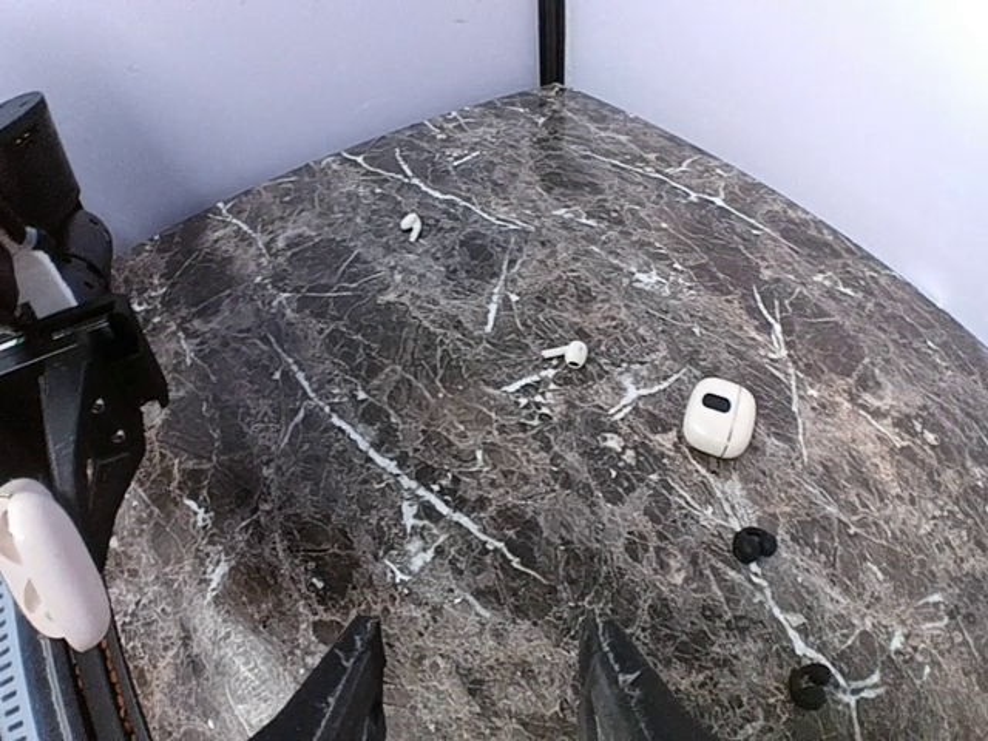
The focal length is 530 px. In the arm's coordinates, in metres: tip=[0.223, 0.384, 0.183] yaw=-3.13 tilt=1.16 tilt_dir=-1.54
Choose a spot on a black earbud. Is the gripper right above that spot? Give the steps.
Black earbud: at (752, 544)
Going straight down, the gripper lands at: (496, 708)
Gap right in the image: about 0.143 m
Gap up in the image: about 0.073 m
Image right, in the arm's axes = (cos(yaw), sin(yaw)) = (cos(-3.13), sin(-3.13)) = (-1.000, -0.012)
Image up, in the arm's axes = (-sin(yaw), cos(yaw)) = (0.012, -1.000)
Move = gap right * image right + gap up * image up = 0.143 * (-1.000, -0.012) + 0.073 * (0.012, -1.000) = (-0.142, -0.075) m
Goal = tip + move = (0.223, 0.384) + (-0.142, -0.075) = (0.081, 0.309) m
Length of the move = sqrt((-0.142)^2 + (-0.075)^2) = 0.161 m
Lined up (within 0.02 m)? 0.161 >= 0.02, so no
